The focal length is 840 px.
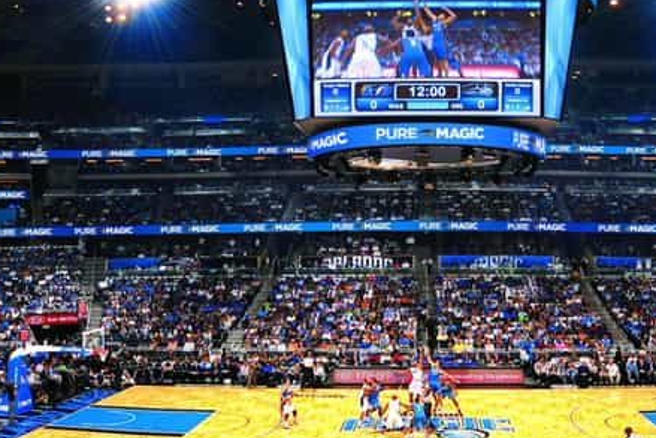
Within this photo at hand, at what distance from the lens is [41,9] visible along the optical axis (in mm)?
47370

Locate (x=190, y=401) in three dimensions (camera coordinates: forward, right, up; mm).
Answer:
(32377, -4943, -6639)

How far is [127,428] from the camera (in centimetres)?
2744

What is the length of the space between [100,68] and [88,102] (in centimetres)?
257

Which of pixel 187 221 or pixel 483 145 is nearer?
pixel 483 145

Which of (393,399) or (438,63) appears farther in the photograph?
(393,399)

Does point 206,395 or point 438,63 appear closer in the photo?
point 438,63

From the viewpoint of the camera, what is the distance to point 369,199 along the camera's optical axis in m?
51.6

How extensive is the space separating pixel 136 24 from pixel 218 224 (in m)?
14.9

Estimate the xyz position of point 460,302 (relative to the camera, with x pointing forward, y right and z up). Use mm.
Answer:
(42092, 6697, -4201)

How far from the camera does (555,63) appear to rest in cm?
1511

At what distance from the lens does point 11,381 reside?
30.5 metres

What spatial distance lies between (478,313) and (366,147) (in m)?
27.5

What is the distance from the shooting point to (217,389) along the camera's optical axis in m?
35.2

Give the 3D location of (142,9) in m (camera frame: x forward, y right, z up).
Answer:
(50.58, -10.88, 12.42)

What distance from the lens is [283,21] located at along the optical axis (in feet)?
53.1

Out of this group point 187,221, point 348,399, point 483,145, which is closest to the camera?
point 483,145

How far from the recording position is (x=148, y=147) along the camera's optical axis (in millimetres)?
53934

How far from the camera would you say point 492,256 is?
48.4m

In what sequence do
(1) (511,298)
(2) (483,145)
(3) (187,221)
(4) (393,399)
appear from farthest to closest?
(3) (187,221) → (1) (511,298) → (4) (393,399) → (2) (483,145)

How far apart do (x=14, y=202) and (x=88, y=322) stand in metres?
14.3

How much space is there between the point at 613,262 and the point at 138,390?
27696mm

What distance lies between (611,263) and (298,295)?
61.0 ft
